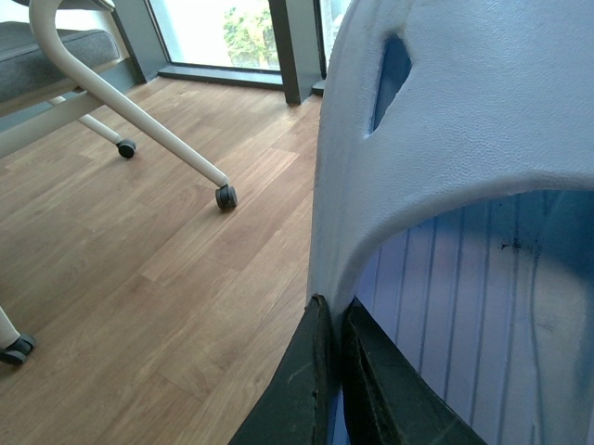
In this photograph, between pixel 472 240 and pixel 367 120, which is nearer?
pixel 367 120

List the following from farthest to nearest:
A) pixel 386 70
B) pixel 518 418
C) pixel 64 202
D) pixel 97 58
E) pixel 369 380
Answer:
pixel 64 202, pixel 97 58, pixel 518 418, pixel 386 70, pixel 369 380

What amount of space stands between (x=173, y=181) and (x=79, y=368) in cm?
58.0

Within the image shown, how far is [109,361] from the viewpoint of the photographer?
2.201ft

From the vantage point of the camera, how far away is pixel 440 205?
0.067 m

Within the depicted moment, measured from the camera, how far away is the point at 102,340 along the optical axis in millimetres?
707

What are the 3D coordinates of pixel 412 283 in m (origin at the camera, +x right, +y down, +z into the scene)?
(0.047, 0.023, 0.150)

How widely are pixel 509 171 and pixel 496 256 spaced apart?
3.96 inches

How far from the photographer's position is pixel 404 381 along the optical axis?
6.7 cm

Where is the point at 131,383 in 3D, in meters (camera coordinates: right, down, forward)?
(-0.283, 0.267, 0.630)

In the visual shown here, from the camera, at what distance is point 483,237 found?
152 millimetres

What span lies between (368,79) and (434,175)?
0.034 m

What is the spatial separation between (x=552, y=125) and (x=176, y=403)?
650 mm

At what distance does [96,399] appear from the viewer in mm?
618

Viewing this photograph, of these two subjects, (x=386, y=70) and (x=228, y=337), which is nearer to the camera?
(x=386, y=70)

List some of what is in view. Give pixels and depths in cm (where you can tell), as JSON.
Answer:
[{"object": "dark caster", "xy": [226, 196], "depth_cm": 91.7}, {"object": "white office chair leg", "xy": [139, 115]}]

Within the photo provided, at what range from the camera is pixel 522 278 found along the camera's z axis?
0.476 ft

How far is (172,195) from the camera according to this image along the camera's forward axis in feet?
3.404
